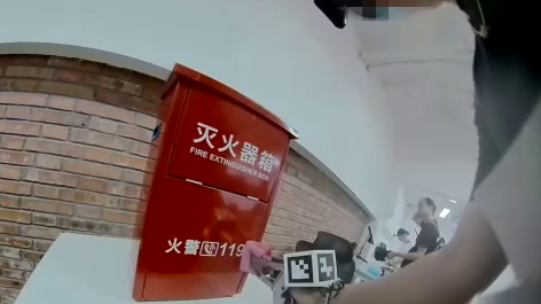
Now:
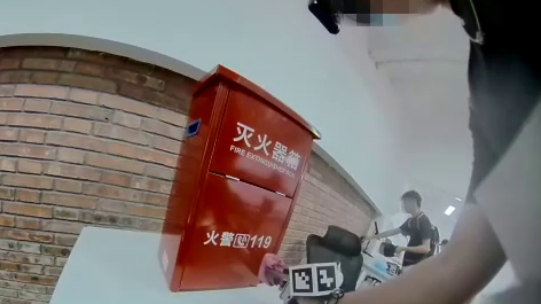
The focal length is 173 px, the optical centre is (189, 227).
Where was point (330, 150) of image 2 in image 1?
[318, 155]
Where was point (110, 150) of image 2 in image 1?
[86, 156]
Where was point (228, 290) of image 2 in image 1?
[199, 301]
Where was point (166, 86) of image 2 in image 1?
[143, 91]
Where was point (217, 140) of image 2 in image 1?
[174, 142]
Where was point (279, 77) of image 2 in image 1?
[260, 79]
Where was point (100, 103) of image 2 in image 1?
[77, 109]
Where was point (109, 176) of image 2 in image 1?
[85, 181]
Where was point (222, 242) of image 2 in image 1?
[187, 250]
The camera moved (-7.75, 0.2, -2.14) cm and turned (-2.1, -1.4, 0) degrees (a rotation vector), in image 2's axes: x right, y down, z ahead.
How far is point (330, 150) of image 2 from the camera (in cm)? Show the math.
In image 1: (318, 155)
Lens distortion: too large to triangulate
Depth: about 87.6 cm
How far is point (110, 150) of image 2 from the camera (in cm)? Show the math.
In image 1: (86, 156)
Lens distortion: too large to triangulate
Depth: about 61.5 cm
